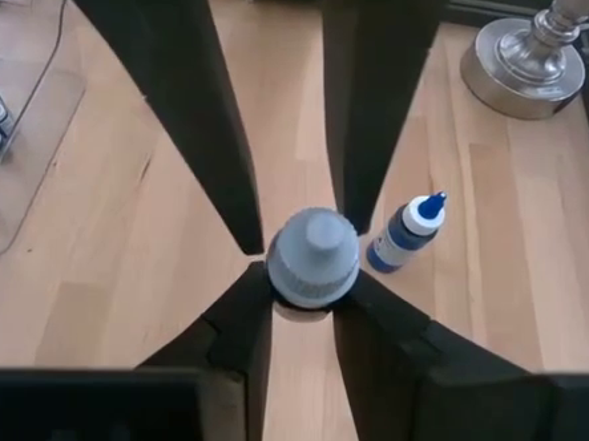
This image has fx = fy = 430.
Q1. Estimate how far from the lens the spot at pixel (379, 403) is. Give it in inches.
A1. 3 in

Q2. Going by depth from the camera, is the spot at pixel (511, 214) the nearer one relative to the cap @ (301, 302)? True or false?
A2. false

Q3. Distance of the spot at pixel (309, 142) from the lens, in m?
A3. 0.46 m

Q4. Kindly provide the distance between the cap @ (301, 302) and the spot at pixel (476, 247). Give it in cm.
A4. 39 cm

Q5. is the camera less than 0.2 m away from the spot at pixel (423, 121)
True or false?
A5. false

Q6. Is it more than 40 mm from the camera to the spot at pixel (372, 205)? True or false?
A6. true

